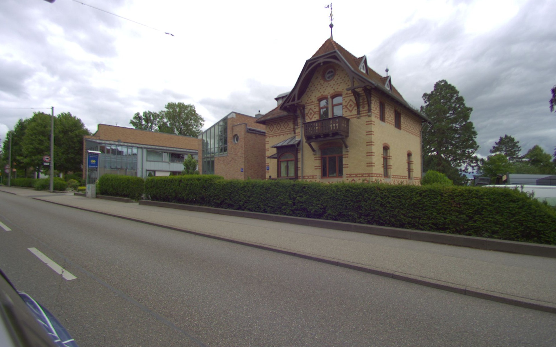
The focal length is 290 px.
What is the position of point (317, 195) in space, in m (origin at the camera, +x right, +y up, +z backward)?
(1.46, -0.74, -9.72)

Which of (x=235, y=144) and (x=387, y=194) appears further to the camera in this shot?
(x=235, y=144)

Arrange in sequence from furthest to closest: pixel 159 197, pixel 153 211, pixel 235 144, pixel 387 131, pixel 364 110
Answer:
pixel 235 144 → pixel 387 131 → pixel 364 110 → pixel 159 197 → pixel 153 211

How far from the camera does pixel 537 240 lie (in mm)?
6272

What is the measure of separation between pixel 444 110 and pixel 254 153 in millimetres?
40392

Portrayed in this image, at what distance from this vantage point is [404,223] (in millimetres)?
8014

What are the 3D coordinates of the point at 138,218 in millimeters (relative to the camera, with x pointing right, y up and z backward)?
(-5265, -1746, -11269)

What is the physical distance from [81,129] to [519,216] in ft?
172

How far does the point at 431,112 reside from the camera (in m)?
52.8

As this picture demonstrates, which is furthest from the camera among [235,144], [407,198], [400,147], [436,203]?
[235,144]

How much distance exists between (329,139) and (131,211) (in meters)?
12.0

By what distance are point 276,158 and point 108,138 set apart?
33.0 m

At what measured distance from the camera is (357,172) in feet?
59.1

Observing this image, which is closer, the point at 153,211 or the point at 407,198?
the point at 407,198

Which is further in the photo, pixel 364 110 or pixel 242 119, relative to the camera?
pixel 242 119

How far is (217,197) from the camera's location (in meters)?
13.2

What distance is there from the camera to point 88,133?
44.2 m

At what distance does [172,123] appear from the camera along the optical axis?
74.3 m

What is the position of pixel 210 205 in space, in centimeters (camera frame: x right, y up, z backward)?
(-307, -154, -1393)

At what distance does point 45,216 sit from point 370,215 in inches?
496

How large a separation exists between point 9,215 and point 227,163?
18210 millimetres

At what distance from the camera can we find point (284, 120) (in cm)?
2378

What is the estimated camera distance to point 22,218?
10.8 m
